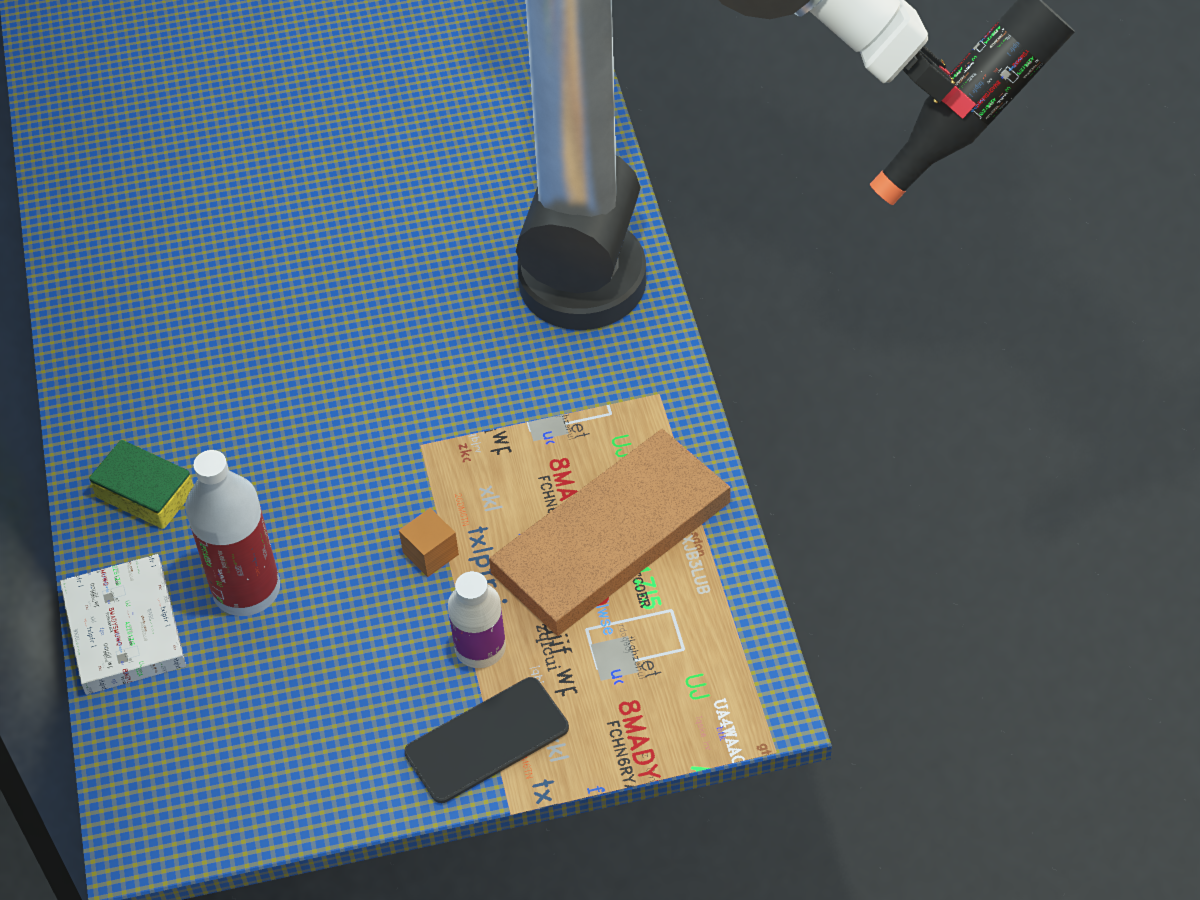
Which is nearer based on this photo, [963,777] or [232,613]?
[232,613]

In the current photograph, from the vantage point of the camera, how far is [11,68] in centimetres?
276.2

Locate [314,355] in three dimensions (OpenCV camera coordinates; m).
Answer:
(-0.307, -0.102, 2.487)

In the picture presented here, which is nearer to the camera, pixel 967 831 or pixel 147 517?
pixel 147 517

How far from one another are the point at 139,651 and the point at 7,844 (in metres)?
0.84

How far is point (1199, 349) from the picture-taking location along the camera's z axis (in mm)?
3374

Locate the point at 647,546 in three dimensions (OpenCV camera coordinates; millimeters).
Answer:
(47, 96, 2291)

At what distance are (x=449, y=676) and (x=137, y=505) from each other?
0.38 m

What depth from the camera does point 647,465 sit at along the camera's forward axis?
2.35 metres

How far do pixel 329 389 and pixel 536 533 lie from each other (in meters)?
0.31

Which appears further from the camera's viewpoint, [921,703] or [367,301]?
[921,703]

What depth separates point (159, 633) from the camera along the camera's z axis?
2.26 metres

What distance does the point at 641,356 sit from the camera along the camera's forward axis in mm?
2471

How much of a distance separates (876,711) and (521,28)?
999mm

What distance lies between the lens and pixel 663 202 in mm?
3580

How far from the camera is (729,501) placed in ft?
7.71

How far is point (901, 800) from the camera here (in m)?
2.96
